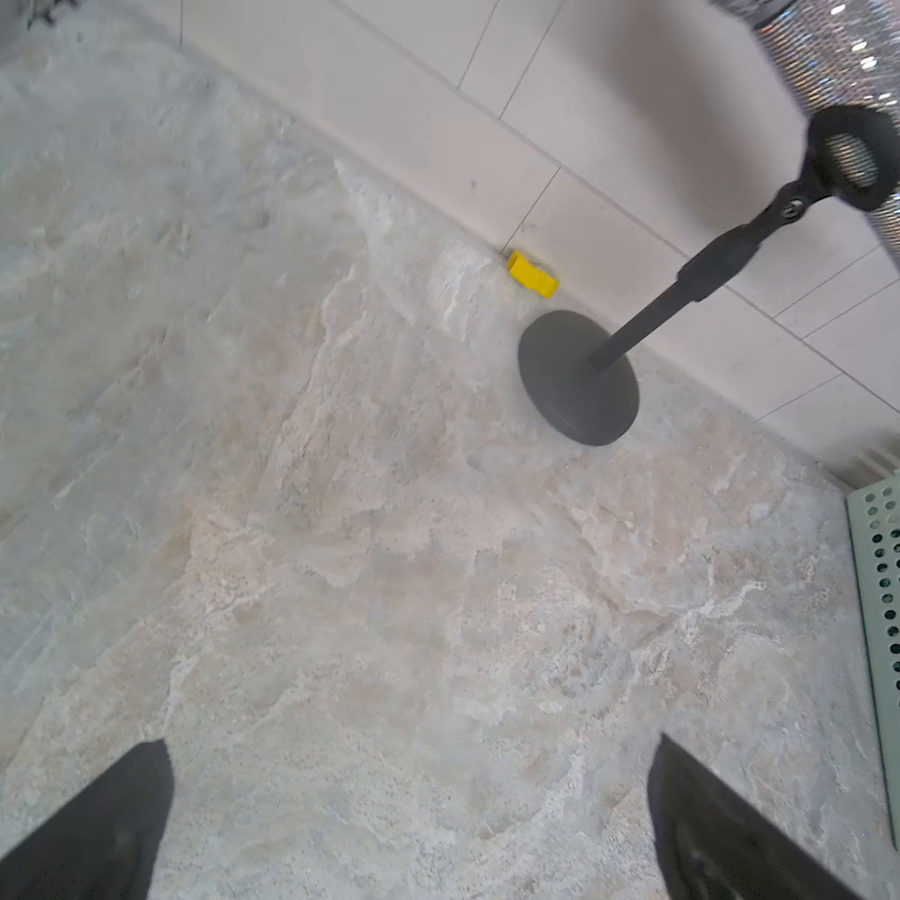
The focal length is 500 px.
<question>Fingertips to the black round-based stand located at (589, 401): how far?</question>
<answer>about 13.1 in</answer>
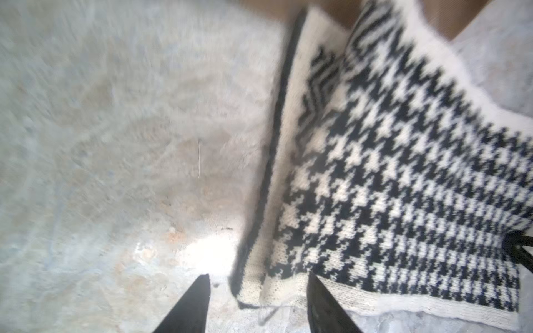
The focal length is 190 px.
<question>Fingertips to the cloth located at (397, 189): how far?</question>
<answer>about 5.6 in</answer>
